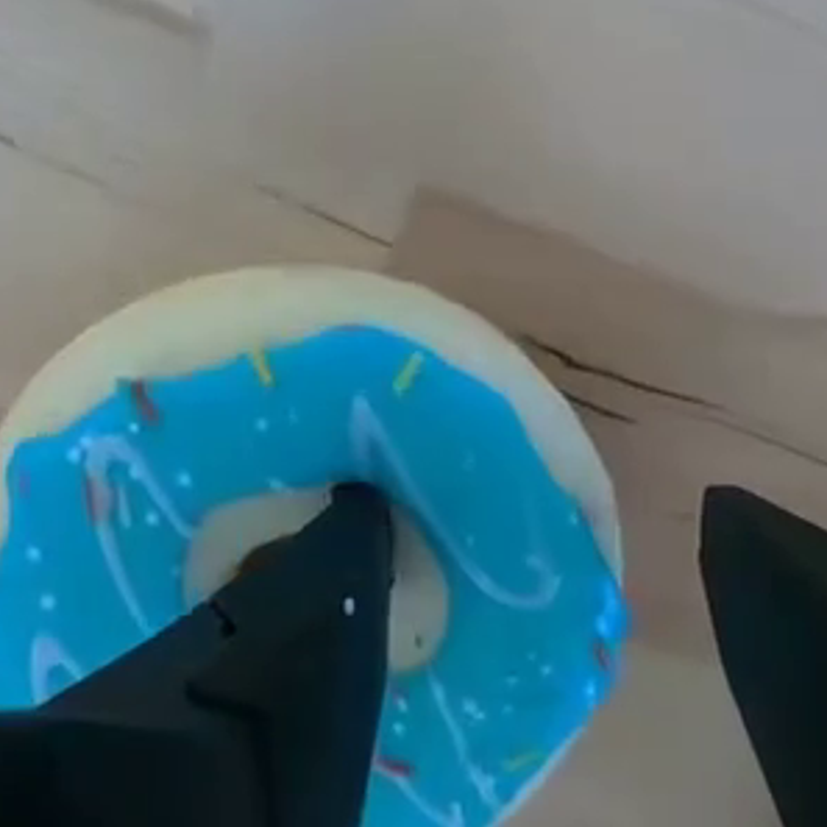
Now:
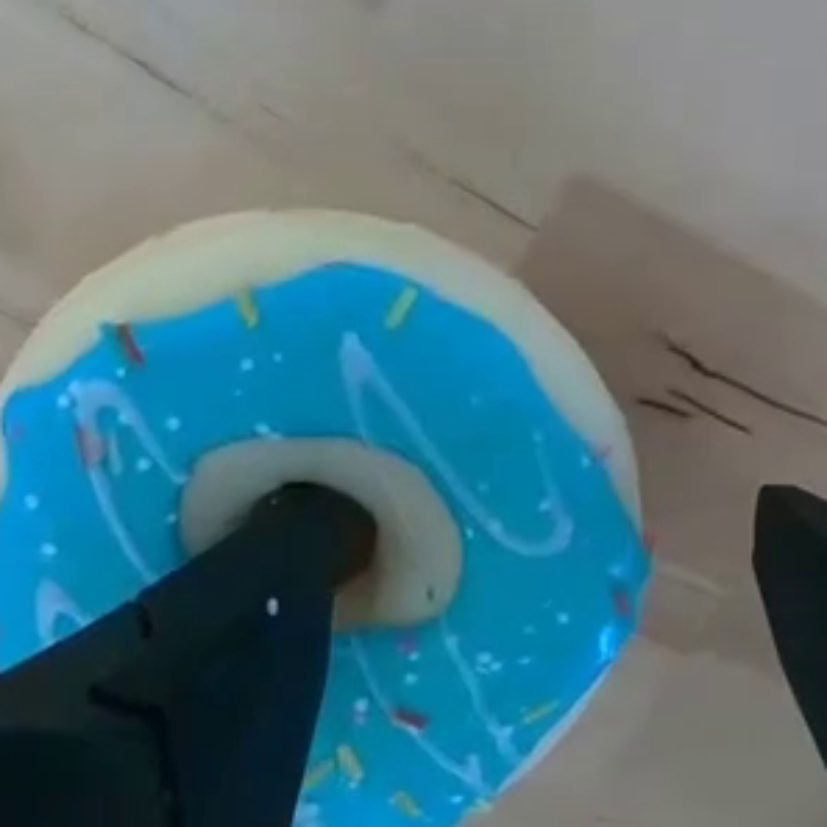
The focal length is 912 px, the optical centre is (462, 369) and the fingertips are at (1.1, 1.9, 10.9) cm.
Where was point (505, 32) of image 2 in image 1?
[336, 54]
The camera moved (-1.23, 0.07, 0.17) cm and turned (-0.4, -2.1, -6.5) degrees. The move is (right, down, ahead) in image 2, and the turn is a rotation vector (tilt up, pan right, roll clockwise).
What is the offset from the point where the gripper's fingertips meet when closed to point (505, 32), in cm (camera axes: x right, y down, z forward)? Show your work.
In image 1: (336, 54)
Lens distortion: small
Corrected for the turn = (336, 54) rotated by (0.4, 2.1, 6.5) degrees = (406, 38)
Disparity in x = 406 − 505 = -99 px
Pixels from centre = 406 − 462 = -56 px
Depth = (focal length × move right − pixels from centre × move ahead) / disparity = (912 × (-1.23) − (-56) × 0.17) / (-99) = (-1121.76 − (-9.52)) / (-99) = -1112.24 / (-99) = 11.2 cm
Right of the camera = (x − centre x) × depth / focal length = (505 − 462) × 11.2 / 912 = 0.5 cm
Down from the camera = (y − centre y) × depth / focal length = (32 − 369) × 11.2 / 912 = -4.1 cm
From the fingertips = (right, down, depth) − fingertips = (0.5, -4.1, 11.2) − (1.1, 1.9, 10.9) = (-0.6, -6.0, 0.3) cm
Is that point where the fingertips would close? no
